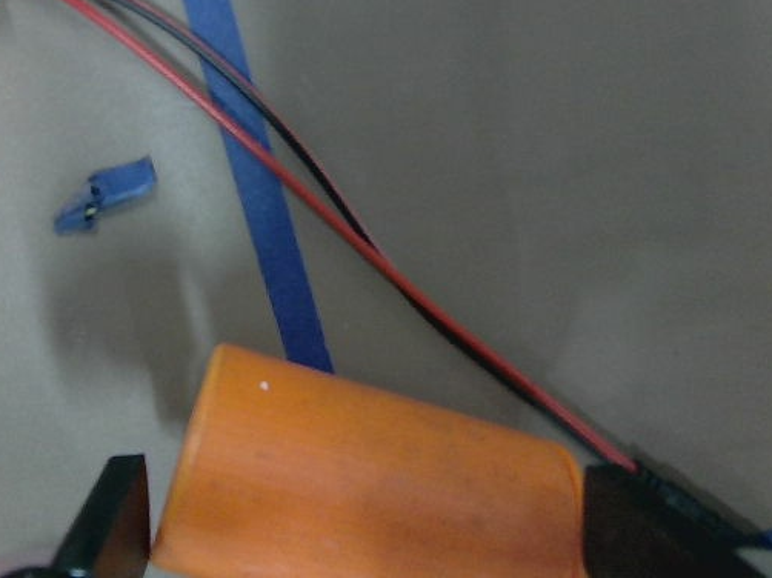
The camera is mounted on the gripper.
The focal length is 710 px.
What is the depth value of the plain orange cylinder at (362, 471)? 133 mm
